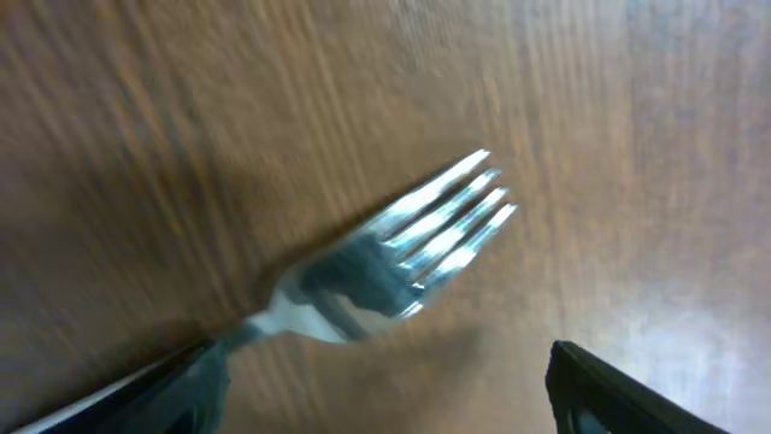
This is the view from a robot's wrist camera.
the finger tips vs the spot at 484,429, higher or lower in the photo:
higher
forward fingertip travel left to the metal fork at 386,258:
1.8 cm
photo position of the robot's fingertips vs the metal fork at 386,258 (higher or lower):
lower
